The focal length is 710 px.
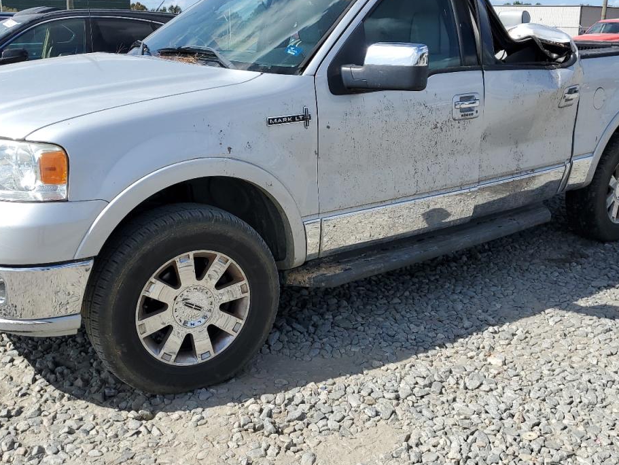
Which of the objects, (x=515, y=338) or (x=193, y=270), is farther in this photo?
(x=515, y=338)

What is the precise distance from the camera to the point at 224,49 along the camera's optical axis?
382cm

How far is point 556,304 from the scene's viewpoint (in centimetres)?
457

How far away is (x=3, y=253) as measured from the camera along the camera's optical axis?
2.75 metres

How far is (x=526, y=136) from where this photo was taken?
4.56m

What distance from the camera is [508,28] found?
4951mm

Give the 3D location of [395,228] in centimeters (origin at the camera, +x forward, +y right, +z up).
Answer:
(401, 48, 3)

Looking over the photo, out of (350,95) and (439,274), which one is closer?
(350,95)

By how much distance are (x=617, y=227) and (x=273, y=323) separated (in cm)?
328

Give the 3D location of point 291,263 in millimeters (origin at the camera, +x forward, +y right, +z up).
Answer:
(3652, -91, -157)

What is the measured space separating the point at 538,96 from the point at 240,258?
7.81 ft

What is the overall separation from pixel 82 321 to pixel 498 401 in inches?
76.6

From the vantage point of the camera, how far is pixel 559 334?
4133 millimetres

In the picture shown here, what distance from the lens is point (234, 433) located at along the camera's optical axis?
3.10 metres

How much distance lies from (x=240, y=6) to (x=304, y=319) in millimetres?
1885

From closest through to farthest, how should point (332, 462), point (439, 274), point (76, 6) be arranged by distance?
point (332, 462)
point (439, 274)
point (76, 6)

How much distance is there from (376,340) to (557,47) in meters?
2.50

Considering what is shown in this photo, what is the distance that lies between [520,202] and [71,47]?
5.66m

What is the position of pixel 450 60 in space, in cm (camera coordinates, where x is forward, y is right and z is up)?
(415, 83, 101)

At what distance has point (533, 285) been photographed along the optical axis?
4.88 m

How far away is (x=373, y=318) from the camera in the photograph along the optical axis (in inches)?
168

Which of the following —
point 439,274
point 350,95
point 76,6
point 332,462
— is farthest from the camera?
point 76,6

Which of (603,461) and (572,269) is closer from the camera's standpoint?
(603,461)
